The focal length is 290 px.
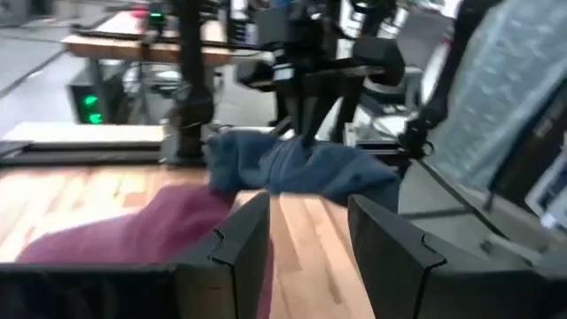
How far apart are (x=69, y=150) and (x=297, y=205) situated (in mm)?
532

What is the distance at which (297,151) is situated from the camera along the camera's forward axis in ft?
0.993

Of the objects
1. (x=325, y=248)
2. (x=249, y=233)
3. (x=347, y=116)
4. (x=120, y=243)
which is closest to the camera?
(x=249, y=233)

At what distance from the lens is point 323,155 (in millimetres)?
284

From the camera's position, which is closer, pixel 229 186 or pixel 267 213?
pixel 267 213

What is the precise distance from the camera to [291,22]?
0.875 ft

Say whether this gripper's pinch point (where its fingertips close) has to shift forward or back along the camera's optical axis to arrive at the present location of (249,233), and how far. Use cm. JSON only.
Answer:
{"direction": "back", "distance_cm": 3.7}

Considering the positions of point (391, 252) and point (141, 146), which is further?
point (141, 146)

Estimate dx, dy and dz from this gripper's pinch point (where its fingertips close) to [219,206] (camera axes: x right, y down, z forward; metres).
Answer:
(-0.076, 0.025, 0.176)

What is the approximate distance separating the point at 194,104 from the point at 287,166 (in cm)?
36.5

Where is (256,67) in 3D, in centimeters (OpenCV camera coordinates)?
(-3.5, -11.3, 34.1)

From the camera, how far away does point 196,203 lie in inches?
10.90

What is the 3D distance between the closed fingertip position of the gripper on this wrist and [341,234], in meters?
0.469

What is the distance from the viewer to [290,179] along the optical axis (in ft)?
0.897

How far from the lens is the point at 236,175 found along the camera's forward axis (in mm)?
296

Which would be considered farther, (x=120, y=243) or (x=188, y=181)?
(x=188, y=181)

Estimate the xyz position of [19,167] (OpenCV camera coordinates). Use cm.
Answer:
(-55.6, 0.9, 59.1)

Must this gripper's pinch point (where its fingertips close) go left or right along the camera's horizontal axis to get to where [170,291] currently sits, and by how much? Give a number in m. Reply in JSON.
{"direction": "left", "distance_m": 0.024}

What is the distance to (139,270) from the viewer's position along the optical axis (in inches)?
1.40

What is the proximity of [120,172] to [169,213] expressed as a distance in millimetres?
439

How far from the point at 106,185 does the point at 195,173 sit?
0.578 ft

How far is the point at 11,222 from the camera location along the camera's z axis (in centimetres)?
47.2

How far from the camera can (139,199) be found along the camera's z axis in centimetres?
55.7

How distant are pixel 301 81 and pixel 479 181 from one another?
292.3 centimetres

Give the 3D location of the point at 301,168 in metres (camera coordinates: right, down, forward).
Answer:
(0.015, 0.006, 0.279)

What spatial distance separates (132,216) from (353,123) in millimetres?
638

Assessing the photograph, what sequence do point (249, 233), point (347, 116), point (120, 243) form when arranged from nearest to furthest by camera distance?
point (249, 233) < point (120, 243) < point (347, 116)
